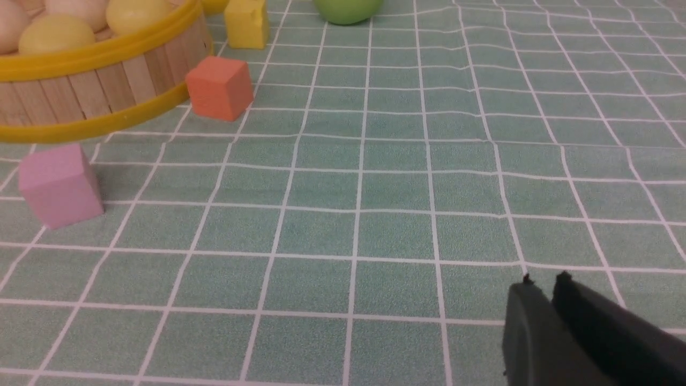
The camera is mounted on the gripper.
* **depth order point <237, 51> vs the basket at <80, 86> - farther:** point <237, 51>
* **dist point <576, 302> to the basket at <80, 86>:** 33.8 cm
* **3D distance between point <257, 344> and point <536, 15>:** 45.3 cm
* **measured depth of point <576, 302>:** 10.5 cm
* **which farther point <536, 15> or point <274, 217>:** point <536, 15>
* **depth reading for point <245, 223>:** 29.8 cm
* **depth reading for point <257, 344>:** 23.9 cm
